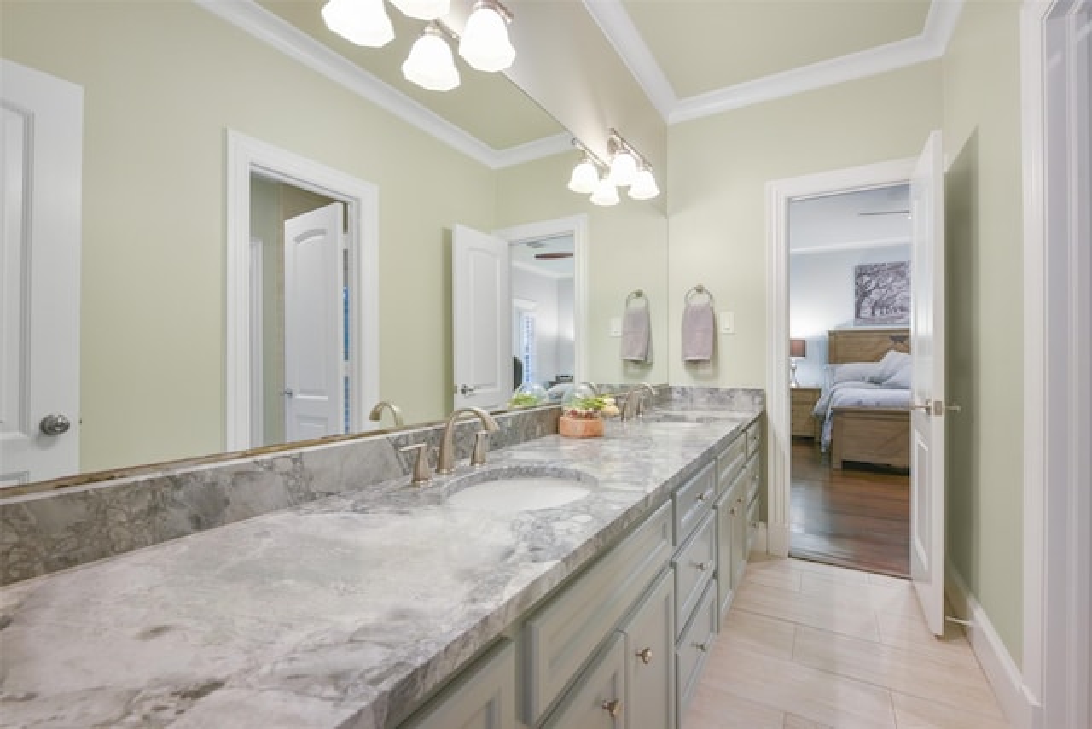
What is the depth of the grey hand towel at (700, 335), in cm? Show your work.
Edges: (698, 302), (698, 362)
Actual size ≈ 34.6 cm
Size in pixels = 362 - 302 = 60 px
Focal length ≈ 480 px
Depth = focal length · actual size / size in pixels = 480 · 34.6 / 60 = 276.8 cm
